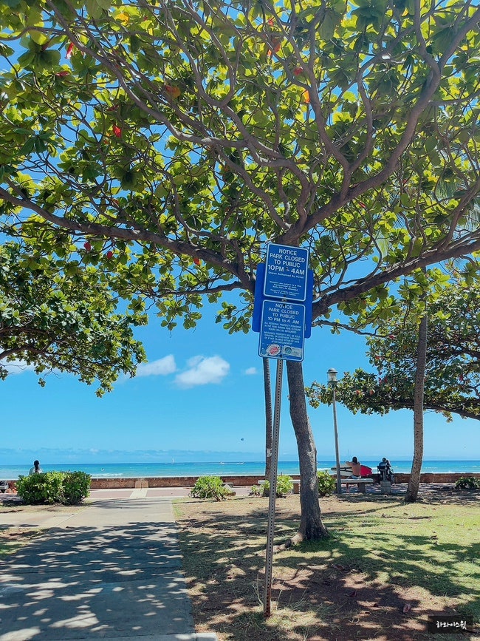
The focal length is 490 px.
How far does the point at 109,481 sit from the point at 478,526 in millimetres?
17993

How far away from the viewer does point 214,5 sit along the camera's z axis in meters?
5.05

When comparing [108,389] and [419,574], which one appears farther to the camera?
[108,389]

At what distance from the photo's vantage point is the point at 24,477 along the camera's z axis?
15.7 m

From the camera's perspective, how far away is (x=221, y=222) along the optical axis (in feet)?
26.0

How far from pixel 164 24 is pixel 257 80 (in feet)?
3.87

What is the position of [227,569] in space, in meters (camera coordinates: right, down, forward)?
(-0.14, 2.93, 5.81)

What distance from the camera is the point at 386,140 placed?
21.1ft

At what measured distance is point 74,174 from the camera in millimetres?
6859

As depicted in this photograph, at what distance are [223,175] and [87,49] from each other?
2887mm

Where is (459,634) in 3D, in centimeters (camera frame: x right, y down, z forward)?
(169, 241, 379)

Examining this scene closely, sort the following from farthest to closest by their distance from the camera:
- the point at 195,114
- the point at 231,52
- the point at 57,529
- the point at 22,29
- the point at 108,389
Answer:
1. the point at 108,389
2. the point at 57,529
3. the point at 195,114
4. the point at 231,52
5. the point at 22,29

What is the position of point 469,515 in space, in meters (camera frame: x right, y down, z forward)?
(4.91, 4.17, 10.58)

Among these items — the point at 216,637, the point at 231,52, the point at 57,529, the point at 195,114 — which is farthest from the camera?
the point at 57,529

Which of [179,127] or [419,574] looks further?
[179,127]

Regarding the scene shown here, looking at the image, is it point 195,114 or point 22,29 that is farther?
point 195,114

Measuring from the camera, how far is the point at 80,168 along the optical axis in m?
6.36

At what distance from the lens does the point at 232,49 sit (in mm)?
5930

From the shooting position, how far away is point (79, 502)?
15562 mm

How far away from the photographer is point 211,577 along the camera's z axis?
5520mm

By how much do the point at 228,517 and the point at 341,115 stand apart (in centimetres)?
849

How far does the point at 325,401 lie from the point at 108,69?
2232 cm

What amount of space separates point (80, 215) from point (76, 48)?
266 centimetres
